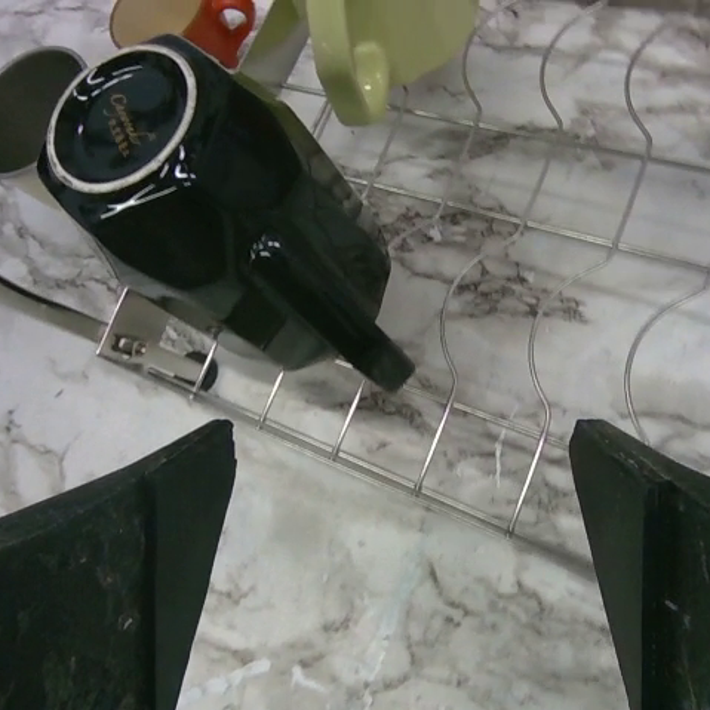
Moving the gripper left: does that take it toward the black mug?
Yes
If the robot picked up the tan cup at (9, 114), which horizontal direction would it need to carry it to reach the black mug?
right
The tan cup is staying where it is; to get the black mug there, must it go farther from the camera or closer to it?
farther
